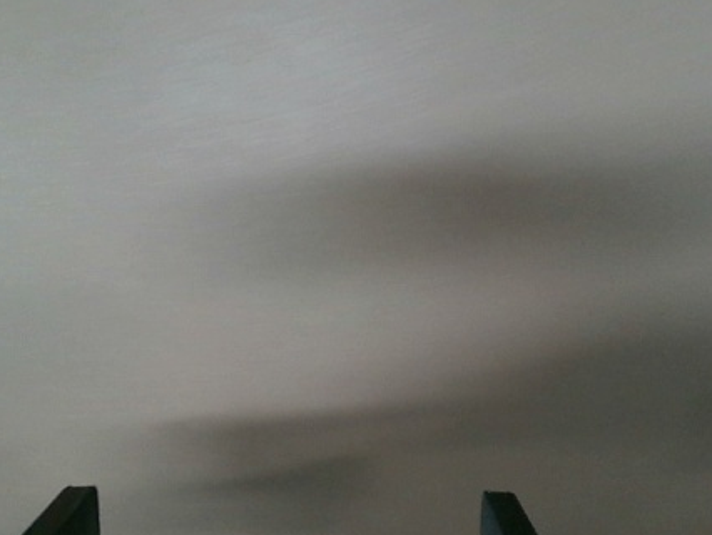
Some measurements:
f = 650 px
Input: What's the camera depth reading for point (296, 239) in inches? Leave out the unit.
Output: 7
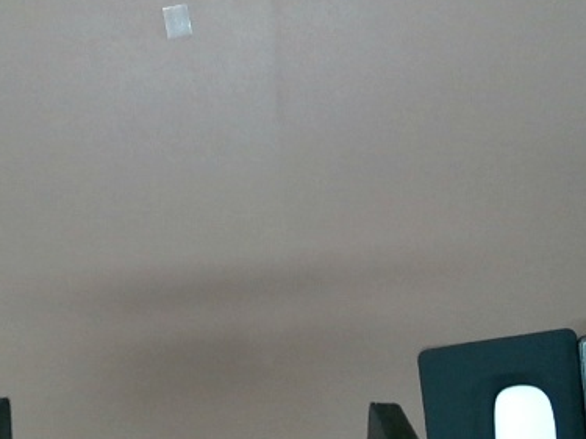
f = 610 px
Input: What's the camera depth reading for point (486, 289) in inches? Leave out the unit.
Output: 25
